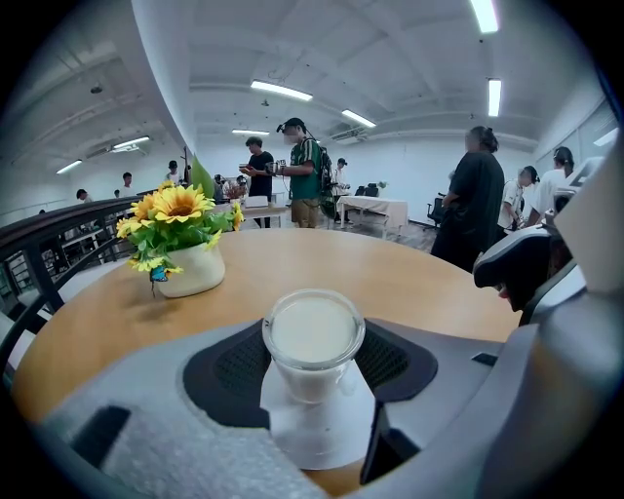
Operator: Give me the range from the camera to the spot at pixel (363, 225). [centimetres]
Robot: Looks like 370.0 cm.
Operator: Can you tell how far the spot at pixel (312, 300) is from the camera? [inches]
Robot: Roughly 3.6 in from the viewpoint.
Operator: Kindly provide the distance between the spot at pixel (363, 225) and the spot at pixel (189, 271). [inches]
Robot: Straight line: 152.6 in.
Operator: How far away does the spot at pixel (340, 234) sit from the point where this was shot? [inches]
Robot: 20.4 in, roughly.
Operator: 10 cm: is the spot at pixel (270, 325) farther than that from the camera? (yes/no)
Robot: no
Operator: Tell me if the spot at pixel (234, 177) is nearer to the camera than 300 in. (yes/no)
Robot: yes
